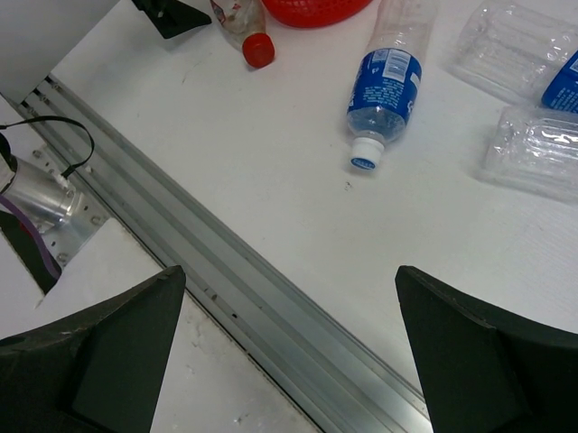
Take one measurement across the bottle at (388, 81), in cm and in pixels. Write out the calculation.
Actual size: about 6.1 cm
Edges: (359, 72), (417, 90)
Size in pixels = sqrt((417 - 359)^2 + (90 - 72)^2) = 61 px
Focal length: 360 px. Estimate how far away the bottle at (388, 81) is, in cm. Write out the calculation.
Distance = focal length * actual size / size in pixels = 360 * 6.1 / 61 = 36.0 cm
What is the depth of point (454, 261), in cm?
32.1
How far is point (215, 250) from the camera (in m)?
0.393
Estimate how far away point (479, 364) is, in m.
0.082
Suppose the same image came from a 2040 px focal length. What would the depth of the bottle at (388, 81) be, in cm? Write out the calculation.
Distance = focal length * actual size / size in pixels = 2040 * 6.1 / 61 = 204.0 cm
